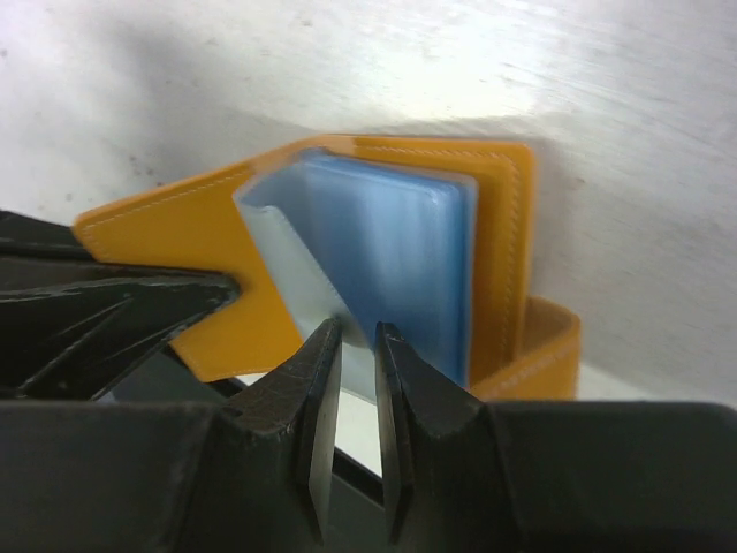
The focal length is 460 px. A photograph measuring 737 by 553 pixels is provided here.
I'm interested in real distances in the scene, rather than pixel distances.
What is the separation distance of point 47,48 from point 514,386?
0.251m

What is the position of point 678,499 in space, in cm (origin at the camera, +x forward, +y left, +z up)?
(3.0, -2.1, -1.5)

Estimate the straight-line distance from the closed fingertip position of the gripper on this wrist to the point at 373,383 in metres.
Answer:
0.027

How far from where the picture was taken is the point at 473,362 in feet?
0.472

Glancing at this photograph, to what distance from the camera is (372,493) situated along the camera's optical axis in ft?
0.871

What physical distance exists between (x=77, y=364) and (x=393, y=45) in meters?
0.154

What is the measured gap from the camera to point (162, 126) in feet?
0.642

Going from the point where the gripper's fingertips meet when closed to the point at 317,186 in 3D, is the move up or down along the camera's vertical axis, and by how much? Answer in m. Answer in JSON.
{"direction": "up", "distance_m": 0.046}

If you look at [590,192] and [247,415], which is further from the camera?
[590,192]

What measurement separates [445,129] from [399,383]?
0.076 meters

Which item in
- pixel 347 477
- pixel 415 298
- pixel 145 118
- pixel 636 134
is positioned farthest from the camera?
pixel 347 477

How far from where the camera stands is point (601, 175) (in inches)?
4.51

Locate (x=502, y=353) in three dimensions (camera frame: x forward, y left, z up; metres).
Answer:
(0.136, -0.041, -0.023)

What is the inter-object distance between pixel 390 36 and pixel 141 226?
9.8 cm

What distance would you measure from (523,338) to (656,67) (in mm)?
77

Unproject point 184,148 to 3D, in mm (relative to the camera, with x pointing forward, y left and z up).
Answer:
(195, 79, 55)

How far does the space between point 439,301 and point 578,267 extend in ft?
0.136

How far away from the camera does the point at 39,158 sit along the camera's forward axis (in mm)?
271

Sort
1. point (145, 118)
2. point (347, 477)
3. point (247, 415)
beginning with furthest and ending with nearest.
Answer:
point (347, 477) → point (145, 118) → point (247, 415)

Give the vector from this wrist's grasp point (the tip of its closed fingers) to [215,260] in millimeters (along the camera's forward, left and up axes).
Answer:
(17, 52, 24)

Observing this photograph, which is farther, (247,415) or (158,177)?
(158,177)

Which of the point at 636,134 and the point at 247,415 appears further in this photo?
the point at 636,134

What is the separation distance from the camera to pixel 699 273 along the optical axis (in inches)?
4.48

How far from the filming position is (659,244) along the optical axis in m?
0.116

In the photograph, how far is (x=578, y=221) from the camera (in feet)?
0.405

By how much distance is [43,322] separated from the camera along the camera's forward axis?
0.150 meters

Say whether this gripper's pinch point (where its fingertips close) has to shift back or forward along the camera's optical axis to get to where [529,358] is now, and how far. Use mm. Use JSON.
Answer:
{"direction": "back", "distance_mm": 30}
